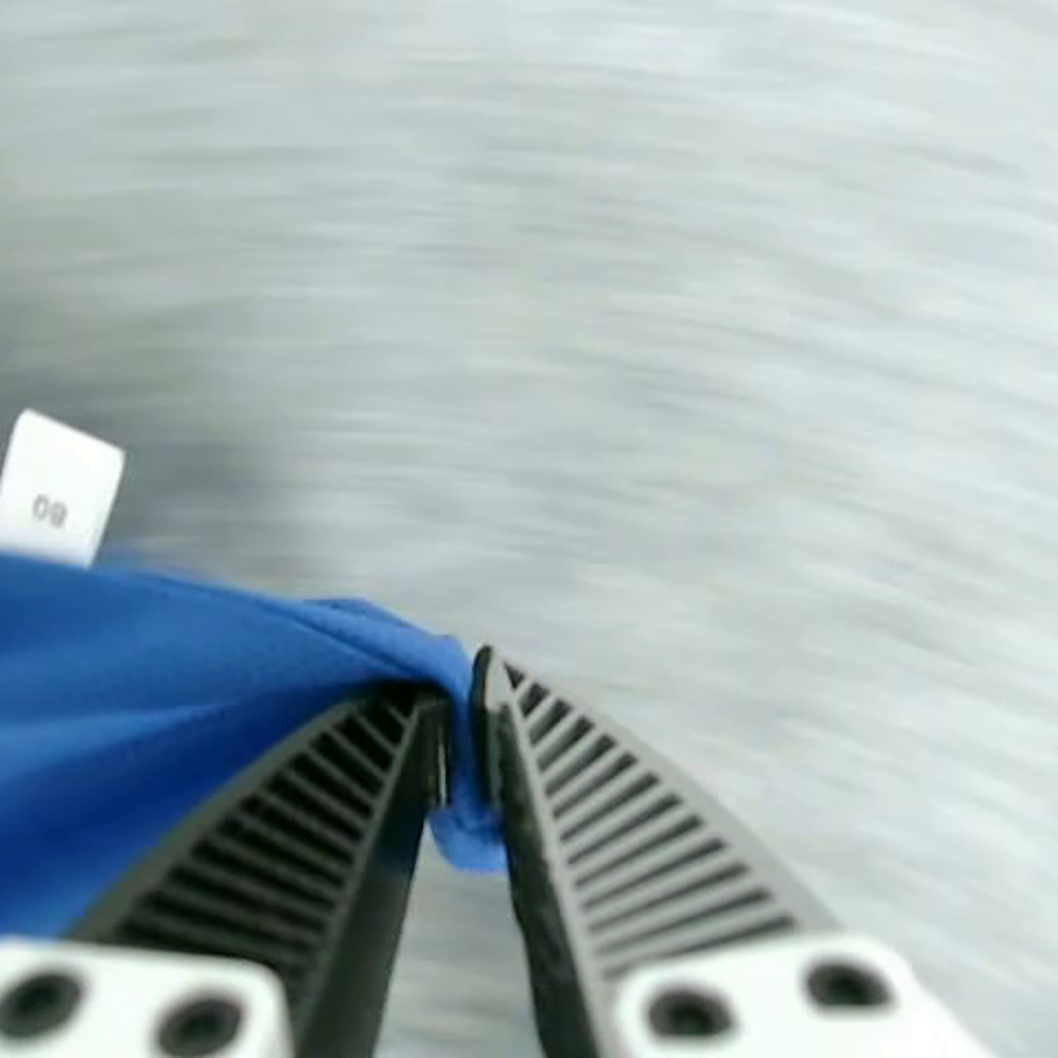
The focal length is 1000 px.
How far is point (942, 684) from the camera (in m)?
0.167
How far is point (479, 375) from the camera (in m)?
0.153
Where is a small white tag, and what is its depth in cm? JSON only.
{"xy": [54, 490], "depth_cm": 14.6}
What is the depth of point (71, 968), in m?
0.073
